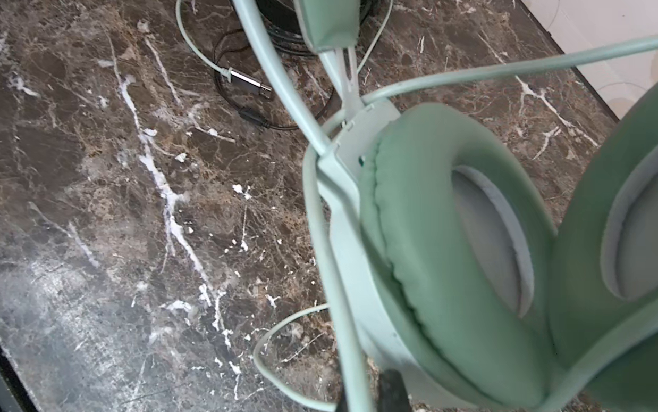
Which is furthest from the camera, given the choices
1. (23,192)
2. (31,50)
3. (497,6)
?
(497,6)

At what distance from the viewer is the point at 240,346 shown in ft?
1.149

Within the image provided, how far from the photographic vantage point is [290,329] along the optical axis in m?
0.358

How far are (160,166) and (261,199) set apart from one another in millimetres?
103

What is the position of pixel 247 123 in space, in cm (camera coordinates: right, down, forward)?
(-8.6, -8.5, 40.1)

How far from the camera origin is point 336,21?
11.0 centimetres

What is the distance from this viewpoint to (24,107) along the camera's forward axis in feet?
1.240

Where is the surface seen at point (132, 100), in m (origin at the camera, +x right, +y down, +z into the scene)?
(-0.198, -0.102, 0.392)

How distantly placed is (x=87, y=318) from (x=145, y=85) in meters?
0.216

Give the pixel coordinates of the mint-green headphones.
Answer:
[461,259]

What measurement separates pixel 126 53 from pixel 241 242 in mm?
228

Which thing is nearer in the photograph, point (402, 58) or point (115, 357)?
point (115, 357)

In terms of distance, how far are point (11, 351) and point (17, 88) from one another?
227mm

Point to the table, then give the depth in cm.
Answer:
(85, 203), 36.5 cm

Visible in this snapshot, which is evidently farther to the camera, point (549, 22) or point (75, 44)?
point (549, 22)

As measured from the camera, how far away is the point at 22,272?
1.136 ft

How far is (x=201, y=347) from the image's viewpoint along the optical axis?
1.137 feet

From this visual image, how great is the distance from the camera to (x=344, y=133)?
120 millimetres

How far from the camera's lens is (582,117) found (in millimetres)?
464
